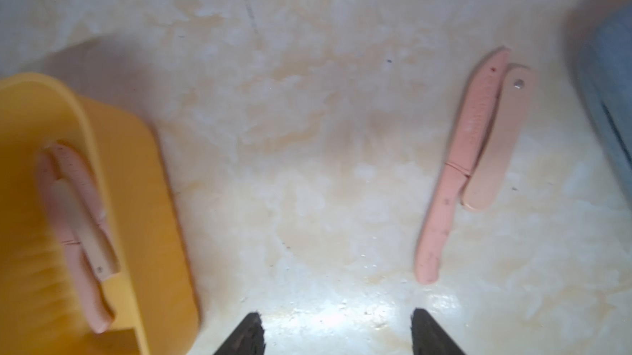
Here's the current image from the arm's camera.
1. To hold on to the paler strip with a single half-width crop, which side should I cut away, left or right?
left
2. Suppose the yellow box at (162, 221) gets nudged to the left in the picture; would it end up more centred?
no
